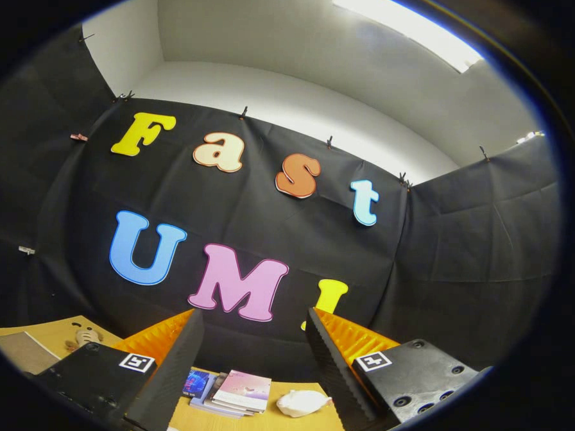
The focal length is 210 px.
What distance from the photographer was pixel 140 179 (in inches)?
30.21

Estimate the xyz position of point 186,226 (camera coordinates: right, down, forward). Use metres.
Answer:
(-0.397, 0.048, 0.762)

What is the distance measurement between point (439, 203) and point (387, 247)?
0.410 m

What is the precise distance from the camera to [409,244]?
3.062 ft

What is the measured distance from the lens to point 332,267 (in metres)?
0.851

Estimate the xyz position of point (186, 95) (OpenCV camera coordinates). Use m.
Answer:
(-0.753, -1.116, 1.273)

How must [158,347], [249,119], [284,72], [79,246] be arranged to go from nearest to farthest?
1. [158,347]
2. [79,246]
3. [249,119]
4. [284,72]

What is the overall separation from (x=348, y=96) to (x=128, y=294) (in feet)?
8.294

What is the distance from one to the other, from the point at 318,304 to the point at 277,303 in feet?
0.576

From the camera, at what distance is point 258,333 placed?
69.8cm

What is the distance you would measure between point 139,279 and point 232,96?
1571mm

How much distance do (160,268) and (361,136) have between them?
1.708 m

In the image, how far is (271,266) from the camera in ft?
2.595

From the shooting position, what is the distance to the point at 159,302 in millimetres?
639

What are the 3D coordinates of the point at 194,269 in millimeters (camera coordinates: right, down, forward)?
(-348, 236, 718)

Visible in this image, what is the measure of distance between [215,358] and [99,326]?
56.5 cm

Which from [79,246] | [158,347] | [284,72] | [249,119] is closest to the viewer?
[158,347]

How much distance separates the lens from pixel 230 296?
0.720m

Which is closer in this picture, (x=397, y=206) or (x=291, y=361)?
(x=291, y=361)

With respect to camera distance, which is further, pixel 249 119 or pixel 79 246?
pixel 249 119

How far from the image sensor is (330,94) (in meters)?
1.701

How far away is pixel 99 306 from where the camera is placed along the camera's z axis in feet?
1.821

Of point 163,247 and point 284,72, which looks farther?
point 284,72
